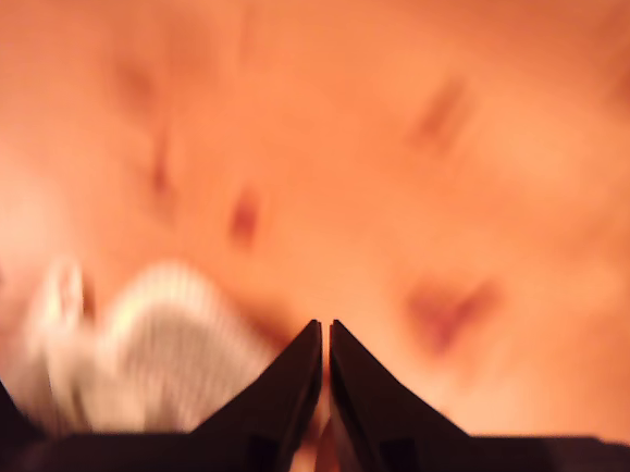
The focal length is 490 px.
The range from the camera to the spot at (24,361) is 29 centimeters.
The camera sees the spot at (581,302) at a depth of 31 centimeters.
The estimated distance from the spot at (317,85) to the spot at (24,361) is 26 centimeters.
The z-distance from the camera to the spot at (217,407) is 28 centimeters.
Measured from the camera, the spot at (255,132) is 35 centimeters away.
